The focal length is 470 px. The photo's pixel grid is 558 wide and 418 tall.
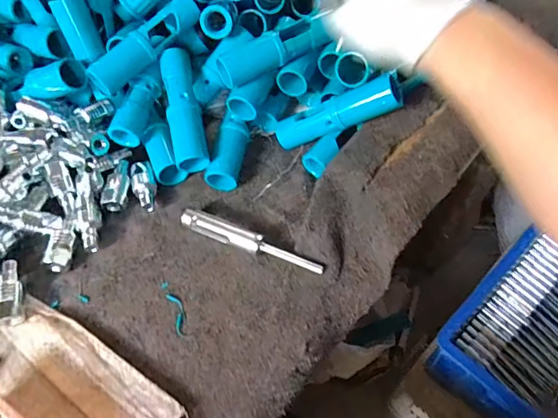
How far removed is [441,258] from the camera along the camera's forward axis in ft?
2.965

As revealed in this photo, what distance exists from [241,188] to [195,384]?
0.587ft

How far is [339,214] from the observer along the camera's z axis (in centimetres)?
40.0

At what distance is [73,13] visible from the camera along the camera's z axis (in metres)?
0.448

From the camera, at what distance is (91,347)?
0.363 metres

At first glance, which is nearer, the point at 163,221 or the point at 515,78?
the point at 515,78

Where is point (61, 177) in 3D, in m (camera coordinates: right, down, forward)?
(-0.200, -0.029, 0.443)

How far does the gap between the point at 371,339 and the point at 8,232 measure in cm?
61.2

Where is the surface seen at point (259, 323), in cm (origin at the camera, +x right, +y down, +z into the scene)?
(-1.5, 9.0, 36.8)

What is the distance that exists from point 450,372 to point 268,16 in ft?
1.595

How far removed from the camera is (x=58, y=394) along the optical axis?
13.86 inches

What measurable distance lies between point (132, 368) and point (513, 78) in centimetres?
32.7

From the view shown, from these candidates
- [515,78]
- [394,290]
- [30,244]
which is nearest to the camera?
[515,78]

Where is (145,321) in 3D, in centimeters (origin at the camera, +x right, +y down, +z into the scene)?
(-10.6, 8.9, 37.9)

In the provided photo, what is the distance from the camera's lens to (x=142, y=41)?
439 millimetres

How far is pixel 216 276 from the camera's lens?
395mm

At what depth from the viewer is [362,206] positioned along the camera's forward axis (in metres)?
0.394

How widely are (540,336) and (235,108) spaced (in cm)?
51.8

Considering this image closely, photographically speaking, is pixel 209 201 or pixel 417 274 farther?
pixel 417 274

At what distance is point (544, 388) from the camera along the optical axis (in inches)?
23.90

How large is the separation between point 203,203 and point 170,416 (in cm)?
18.7

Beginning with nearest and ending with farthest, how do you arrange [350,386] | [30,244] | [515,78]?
[515,78], [30,244], [350,386]
